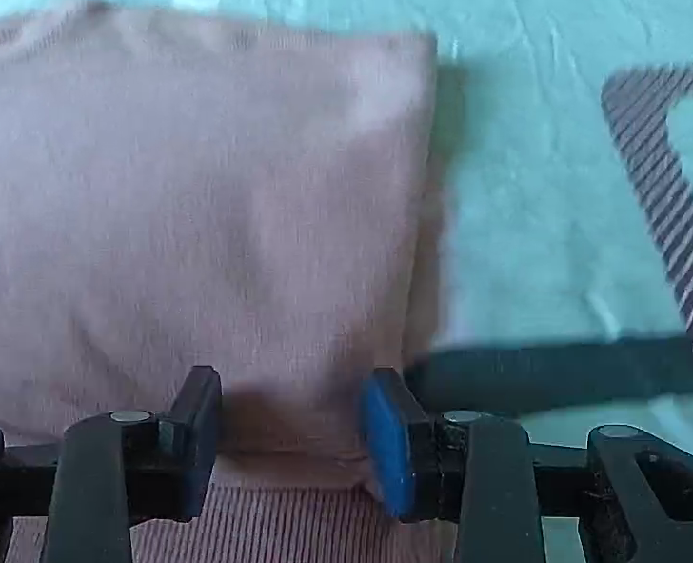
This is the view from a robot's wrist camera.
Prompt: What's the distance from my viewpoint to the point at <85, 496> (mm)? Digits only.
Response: 74

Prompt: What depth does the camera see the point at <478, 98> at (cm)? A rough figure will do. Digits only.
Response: 27

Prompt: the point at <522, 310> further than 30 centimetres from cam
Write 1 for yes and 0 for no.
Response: 0

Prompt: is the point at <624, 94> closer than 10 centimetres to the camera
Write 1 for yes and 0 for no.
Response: 0

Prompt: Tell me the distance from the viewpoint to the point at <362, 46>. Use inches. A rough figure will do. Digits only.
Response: 11

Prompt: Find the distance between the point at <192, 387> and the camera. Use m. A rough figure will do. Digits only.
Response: 0.12

